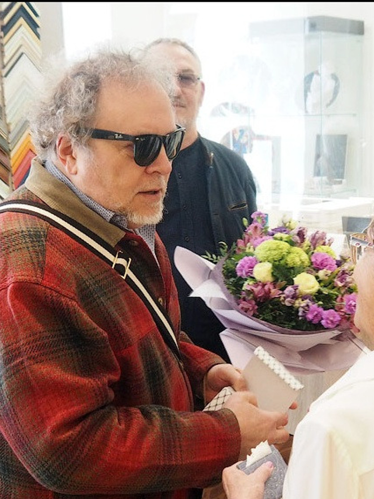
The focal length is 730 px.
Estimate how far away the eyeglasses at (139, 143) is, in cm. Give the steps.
Edges: (89, 137), (185, 133)
Real size ≈ 15.5 cm
Apparent size = sqrt((185 - 89)^2 + (137 - 133)^2) = 96 px
Depth = focal length * real size / apparent size = 730 * 15.5 / 96 = 117.9 cm
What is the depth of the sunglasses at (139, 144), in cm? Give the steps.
Edges: (89, 137), (184, 133)
Real size ≈ 15.4 cm
Apparent size = sqrt((184 - 89)^2 + (137 - 133)^2) = 95 px
Depth = focal length * real size / apparent size = 730 * 15.4 / 95 = 118.3 cm
